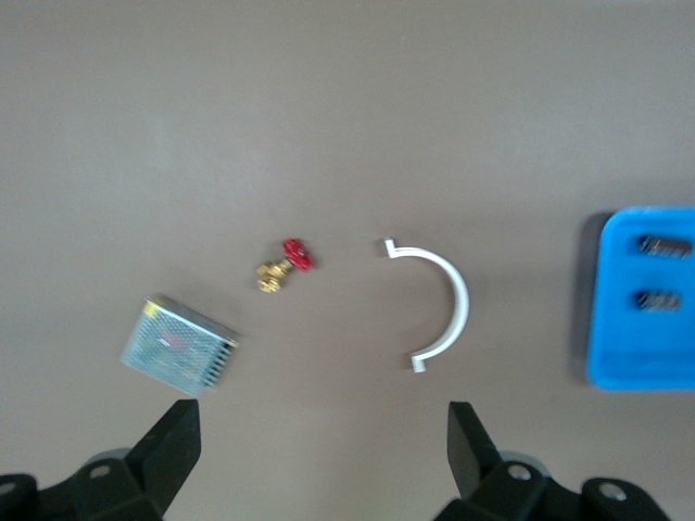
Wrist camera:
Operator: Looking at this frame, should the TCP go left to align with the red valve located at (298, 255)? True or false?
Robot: true
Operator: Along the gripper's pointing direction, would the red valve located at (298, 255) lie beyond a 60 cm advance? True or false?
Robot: false
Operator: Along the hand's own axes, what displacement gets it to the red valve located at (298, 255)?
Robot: left: 6.1 cm; up: 4.0 cm; forward: 40.4 cm
